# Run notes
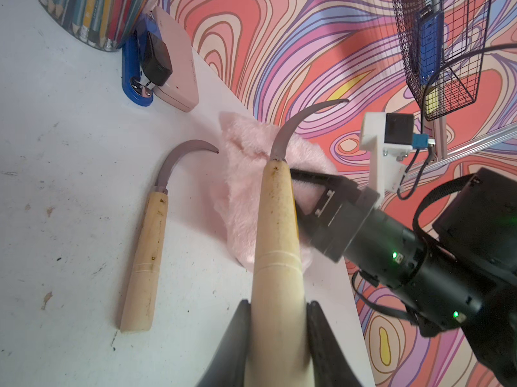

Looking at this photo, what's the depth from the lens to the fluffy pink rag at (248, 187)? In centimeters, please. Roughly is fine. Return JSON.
{"value_cm": 24}

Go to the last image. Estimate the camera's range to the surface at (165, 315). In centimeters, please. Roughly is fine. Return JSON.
{"value_cm": 23}

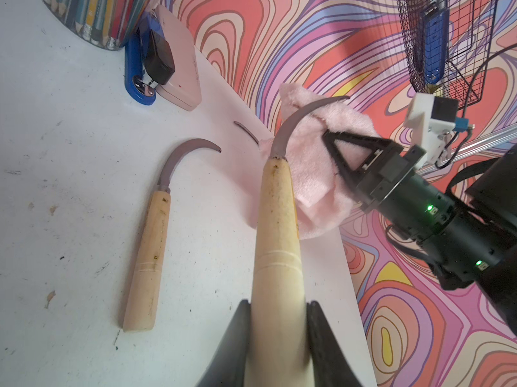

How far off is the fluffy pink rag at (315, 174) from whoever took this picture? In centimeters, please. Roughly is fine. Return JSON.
{"value_cm": 26}

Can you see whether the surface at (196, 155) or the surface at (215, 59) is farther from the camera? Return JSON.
{"value": "surface at (215, 59)"}

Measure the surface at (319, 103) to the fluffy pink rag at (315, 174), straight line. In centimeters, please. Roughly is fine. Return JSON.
{"value_cm": 8}

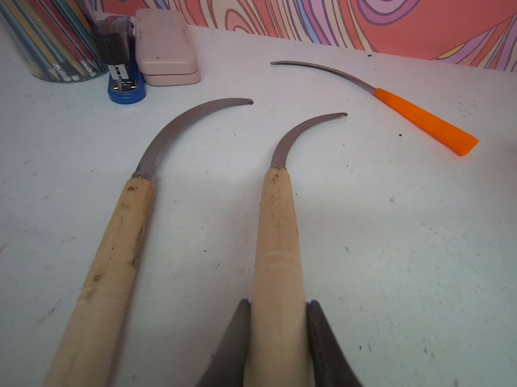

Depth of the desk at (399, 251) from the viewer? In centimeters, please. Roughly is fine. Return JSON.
{"value_cm": 17}

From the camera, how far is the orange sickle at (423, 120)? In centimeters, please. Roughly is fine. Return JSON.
{"value_cm": 27}

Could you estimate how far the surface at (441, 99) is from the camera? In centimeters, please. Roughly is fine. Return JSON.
{"value_cm": 33}

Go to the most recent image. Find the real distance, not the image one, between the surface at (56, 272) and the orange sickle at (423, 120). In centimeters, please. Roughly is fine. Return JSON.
{"value_cm": 39}

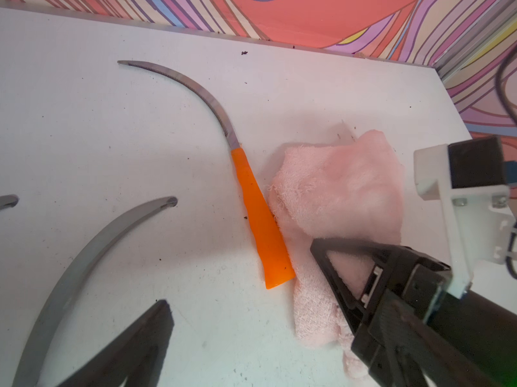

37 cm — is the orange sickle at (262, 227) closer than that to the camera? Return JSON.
{"value": true}

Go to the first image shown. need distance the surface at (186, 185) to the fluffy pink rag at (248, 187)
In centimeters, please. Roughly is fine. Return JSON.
{"value_cm": 12}

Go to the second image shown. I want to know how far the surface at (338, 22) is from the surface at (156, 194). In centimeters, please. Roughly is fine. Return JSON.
{"value_cm": 52}

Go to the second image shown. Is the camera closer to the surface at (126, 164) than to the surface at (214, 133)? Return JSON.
{"value": true}

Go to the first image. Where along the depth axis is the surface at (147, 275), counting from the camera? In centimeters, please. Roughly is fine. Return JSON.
{"value_cm": 21}

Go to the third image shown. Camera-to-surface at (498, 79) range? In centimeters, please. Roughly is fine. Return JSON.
{"value_cm": 40}

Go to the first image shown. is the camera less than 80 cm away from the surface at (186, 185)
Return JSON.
{"value": true}

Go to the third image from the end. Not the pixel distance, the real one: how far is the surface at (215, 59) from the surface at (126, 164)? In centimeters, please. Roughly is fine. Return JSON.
{"value_cm": 38}

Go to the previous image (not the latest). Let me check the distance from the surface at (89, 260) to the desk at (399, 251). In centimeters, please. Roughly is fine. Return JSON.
{"value_cm": 23}

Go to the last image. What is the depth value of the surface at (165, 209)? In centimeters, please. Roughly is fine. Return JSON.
{"value_cm": 22}

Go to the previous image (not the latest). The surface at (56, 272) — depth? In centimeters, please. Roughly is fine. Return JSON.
{"value_cm": 15}

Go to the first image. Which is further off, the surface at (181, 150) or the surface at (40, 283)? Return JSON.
{"value": "surface at (181, 150)"}

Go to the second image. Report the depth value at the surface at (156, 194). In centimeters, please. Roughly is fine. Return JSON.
{"value_cm": 25}

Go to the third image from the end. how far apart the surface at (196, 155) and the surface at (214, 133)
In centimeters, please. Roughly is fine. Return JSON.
{"value_cm": 8}

